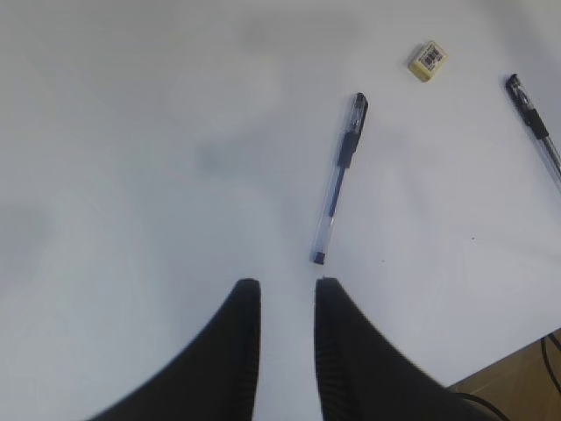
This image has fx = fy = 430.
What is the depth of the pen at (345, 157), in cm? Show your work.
True span: about 14.7 cm
Endpoints: (316, 263), (363, 95)
Apparent span = sqrt((363 - 316)^2 + (263 - 95)^2) = 174 px
Distance from the camera = focal length * true span / apparent span = 430 * 14.7 / 174 = 36.3 cm
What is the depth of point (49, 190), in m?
0.291
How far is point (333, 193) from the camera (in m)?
0.349
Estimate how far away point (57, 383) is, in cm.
27.3
